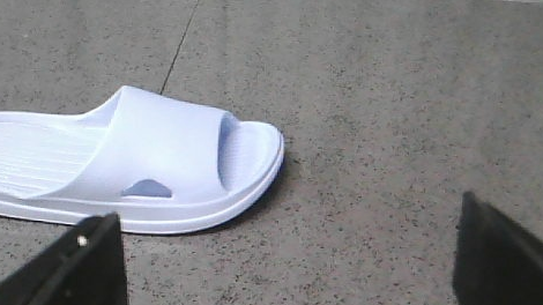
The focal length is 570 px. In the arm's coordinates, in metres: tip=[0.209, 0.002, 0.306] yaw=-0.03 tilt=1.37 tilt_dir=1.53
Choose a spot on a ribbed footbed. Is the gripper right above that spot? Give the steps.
Ribbed footbed: at (17, 158)
Where the gripper would land: below the image
Offset right in the image ≈ -0.177 m
Offset up in the image ≈ 0.229 m
Image right, in the arm's axes = (cos(yaw), sin(yaw)) = (cos(-0.03), sin(-0.03)) = (1.000, -0.030)
Image up, in the arm's axes = (-sin(yaw), cos(yaw)) = (0.030, 1.000)
Move = offset right * image right + offset up * image up = -0.177 * (1.000, -0.030) + 0.229 * (0.030, 1.000) = (-0.170, 0.234) m
Goal = tip + move = (0.209, 0.002) + (-0.170, 0.234) = (0.039, 0.236) m
Distance to move = sqrt((-0.170)^2 + 0.234^2) = 0.289 m
Lined up (within 0.02 m)? 0.289 >= 0.02, so no
